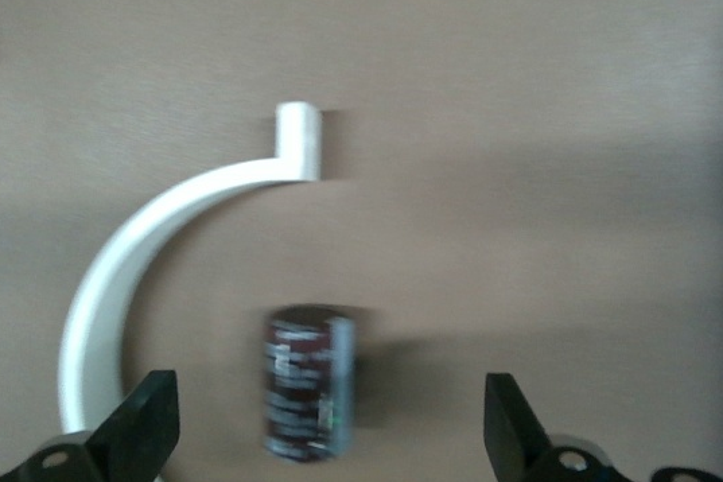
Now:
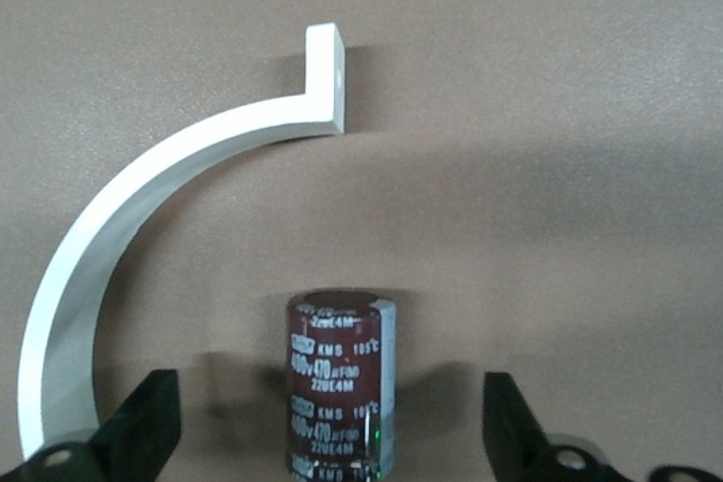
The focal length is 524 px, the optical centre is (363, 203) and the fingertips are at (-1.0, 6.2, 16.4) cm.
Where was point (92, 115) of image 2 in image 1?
[118, 159]
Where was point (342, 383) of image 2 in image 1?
[303, 382]
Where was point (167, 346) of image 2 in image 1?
[177, 344]
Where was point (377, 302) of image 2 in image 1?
[333, 319]
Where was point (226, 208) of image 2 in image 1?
[224, 237]
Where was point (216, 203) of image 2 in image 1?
[215, 234]
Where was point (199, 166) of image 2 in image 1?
[200, 207]
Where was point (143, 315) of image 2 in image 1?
[159, 319]
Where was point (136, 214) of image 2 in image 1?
[151, 243]
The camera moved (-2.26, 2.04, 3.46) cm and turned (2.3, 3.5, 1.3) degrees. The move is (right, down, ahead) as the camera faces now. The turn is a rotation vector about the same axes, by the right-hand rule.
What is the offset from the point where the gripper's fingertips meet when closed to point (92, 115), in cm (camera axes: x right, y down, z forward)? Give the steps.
Same point in image 1: (118, 159)
Lens distortion: small
With the camera's turn undone = (118, 159) rotated by (-2.3, -3.5, -1.3) degrees = (78, 185)
Disparity in y = 185 - 115 = 70 px
Pixels from centre = 185 - 203 = -18 px
Depth = (focal length · move down - pixels from centre · move ahead) / disparity = (524 · 2.04 - (-18) · 3.46) / 70 = (1068.96 - (-62.28)) / 70 = 1131.24 / 70 = 16.2 cm
Right of the camera = (x - centre x) · depth / focal length = (92 - 363) · 16.2 / 524 = -8.4 cm
Down from the camera = (y - centre y) · depth / focal length = (115 - 203) · 16.2 / 524 = -2.7 cm
From the fingertips = (right, down, depth) - fingertips = (-8.4, -2.7, 16.2) - (-1.0, 6.2, 16.4) = (-7.4, -8.9, -0.2) cm
If I closed now, would that point be between the fingertips? no
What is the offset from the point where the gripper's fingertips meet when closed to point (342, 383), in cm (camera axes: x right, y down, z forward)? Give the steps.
Same point in image 1: (303, 382)
Lens distortion: small
With the camera's turn undone = (303, 382) rotated by (-2.3, -3.5, -1.3) degrees = (274, 409)
Disparity in x = 274 - 342 = -68 px
Pixels from centre = 274 - 363 = -89 px
Depth = (focal length · move right - pixels from centre · move ahead) / disparity = (524 · (-2.26) - (-89) · 3.46) / (-68) = (-1184.24 - (-307.94)) / (-68) = -876.3 / (-68) = 12.9 cm
Right of the camera = (x - centre x) · depth / focal length = (342 - 363) · 12.9 / 524 = -0.5 cm
Down from the camera = (y - centre y) · depth / focal length = (383 - 203) · 12.9 / 524 = 4.4 cm
From the fingertips = (right, down, depth) - fingertips = (-0.5, 4.4, 12.9) - (-1.0, 6.2, 16.4) = (0.5, -1.8, -3.5) cm
If I closed now, would that point be between the fingertips? no
